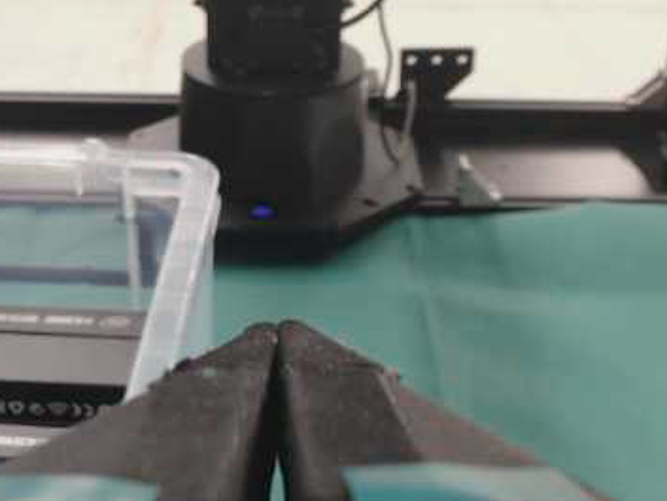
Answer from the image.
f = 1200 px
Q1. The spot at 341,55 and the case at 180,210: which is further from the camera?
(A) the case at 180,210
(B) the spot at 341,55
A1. B

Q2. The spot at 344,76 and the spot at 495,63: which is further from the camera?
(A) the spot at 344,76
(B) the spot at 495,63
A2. B

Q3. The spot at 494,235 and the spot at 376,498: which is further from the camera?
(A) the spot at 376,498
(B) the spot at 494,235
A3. B

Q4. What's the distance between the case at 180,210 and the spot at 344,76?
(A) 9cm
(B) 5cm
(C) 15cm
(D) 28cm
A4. D

